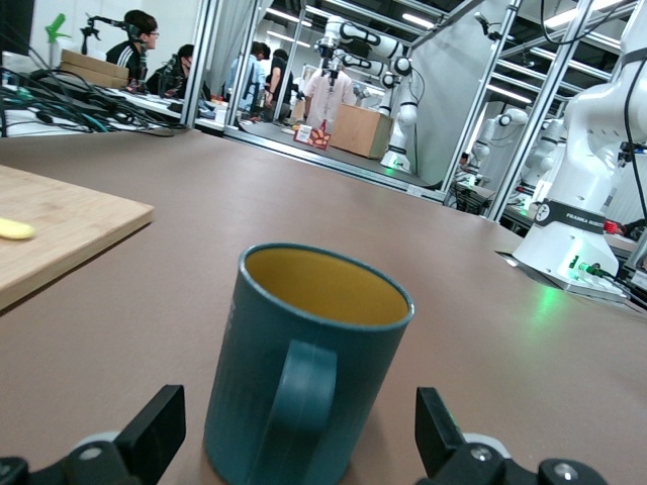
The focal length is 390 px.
(1) In this image, is the cup at [317, 322] less than 8 centimeters from the tips of the fingers?
[A] No
[B] Yes
Solution: B
